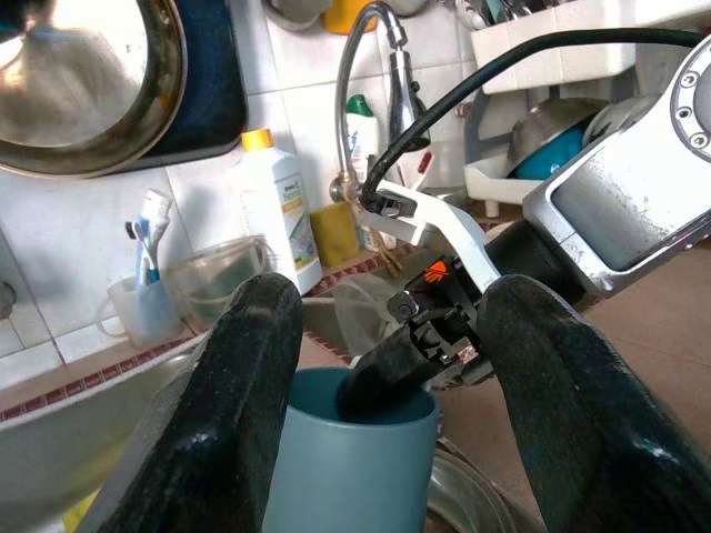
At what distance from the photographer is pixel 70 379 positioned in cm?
51.4

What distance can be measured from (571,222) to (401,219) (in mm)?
75

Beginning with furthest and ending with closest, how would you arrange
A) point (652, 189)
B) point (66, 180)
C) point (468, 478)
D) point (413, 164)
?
point (413, 164) > point (66, 180) > point (468, 478) > point (652, 189)

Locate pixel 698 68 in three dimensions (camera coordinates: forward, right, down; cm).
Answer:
(15.7, 12.3, -7.1)

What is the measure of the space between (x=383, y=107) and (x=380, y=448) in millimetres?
667

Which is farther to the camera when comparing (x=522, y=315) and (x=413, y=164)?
(x=413, y=164)

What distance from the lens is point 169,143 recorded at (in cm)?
54.2

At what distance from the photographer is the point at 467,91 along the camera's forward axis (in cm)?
20.4

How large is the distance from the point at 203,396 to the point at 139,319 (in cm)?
53.3

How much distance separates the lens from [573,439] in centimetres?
6.5

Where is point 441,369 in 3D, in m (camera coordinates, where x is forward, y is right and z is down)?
(0.221, 0.043, 0.051)

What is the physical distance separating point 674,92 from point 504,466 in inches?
9.25

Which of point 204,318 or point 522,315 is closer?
point 522,315

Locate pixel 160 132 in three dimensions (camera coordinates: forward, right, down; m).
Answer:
(0.513, -0.224, -0.155)

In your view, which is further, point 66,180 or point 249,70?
point 249,70

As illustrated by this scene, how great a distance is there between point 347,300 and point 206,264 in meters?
0.19

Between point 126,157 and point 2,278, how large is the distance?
0.636 ft

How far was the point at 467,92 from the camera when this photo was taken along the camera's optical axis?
0.671 feet

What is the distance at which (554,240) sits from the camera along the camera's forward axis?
0.613 ft

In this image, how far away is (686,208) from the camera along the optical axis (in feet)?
0.53

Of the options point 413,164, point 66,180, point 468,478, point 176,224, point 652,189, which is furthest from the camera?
point 413,164

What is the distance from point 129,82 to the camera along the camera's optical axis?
1.516ft

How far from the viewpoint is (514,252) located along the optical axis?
19.7 cm
